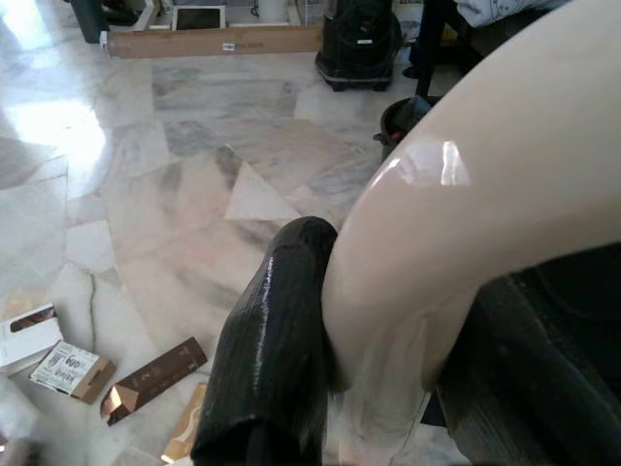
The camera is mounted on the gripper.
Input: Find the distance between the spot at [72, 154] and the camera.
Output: approximately 123.1cm
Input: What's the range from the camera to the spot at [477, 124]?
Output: approximately 7.1cm
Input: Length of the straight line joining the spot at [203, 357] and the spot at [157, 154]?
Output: approximately 71.5cm
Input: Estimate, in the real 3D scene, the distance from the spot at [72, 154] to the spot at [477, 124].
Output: approximately 141.3cm
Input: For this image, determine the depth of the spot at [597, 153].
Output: approximately 6.0cm
